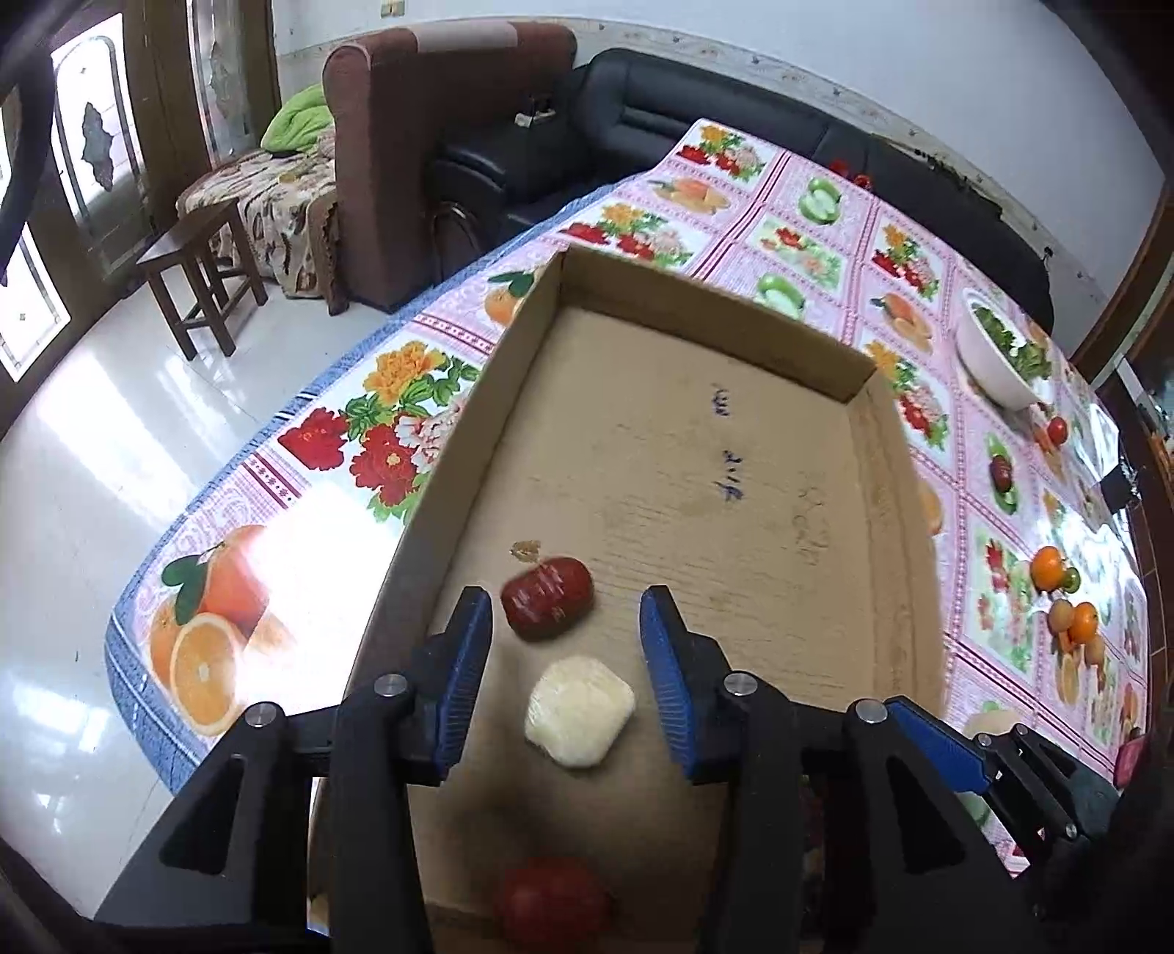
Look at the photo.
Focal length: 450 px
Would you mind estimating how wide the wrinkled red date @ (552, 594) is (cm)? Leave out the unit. 3.1
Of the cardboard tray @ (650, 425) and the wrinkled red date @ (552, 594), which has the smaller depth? wrinkled red date
